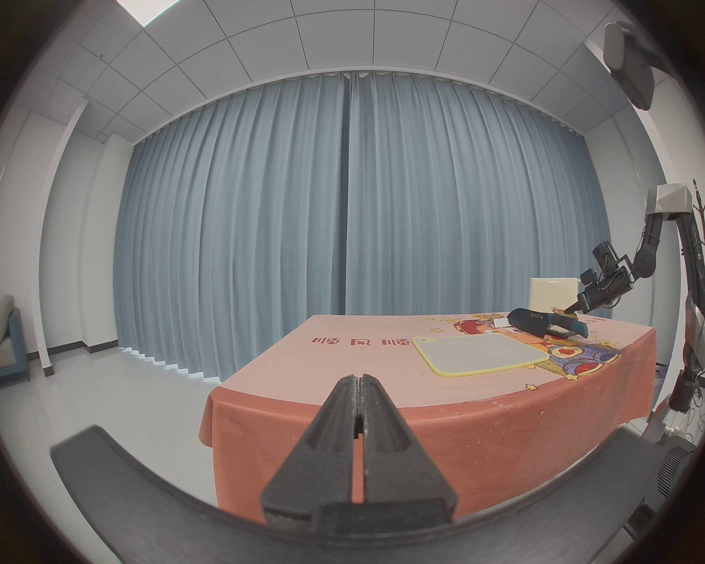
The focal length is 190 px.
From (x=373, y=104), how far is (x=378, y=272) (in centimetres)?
139.7

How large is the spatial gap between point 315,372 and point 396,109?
1895mm

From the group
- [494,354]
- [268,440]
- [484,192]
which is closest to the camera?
[268,440]

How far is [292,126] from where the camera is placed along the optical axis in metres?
1.256

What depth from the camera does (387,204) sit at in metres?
1.252

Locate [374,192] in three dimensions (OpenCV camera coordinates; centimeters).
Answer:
(15.8, -60.2, 124.6)

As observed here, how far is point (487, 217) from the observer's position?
3.928ft

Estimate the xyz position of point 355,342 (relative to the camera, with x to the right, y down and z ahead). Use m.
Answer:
(0.010, 0.148, 0.443)

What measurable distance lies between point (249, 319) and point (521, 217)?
89.96 inches

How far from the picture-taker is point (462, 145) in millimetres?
1211

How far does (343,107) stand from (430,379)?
6.171 feet

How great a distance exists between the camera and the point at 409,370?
11.52 inches

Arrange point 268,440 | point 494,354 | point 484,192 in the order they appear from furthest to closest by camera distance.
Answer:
point 484,192 → point 494,354 → point 268,440

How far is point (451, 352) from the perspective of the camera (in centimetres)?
34.6

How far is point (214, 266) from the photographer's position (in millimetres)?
1318

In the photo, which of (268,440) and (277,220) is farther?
(277,220)

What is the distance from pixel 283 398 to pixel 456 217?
1438 mm

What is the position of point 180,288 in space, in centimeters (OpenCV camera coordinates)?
(-149.1, 7.4, 132.1)

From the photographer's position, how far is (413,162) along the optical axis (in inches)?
48.73

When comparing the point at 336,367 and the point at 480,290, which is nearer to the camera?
the point at 336,367

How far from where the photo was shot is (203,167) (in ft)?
4.353

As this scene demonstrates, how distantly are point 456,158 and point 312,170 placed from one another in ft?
3.619

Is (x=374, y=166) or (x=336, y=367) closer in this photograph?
(x=336, y=367)
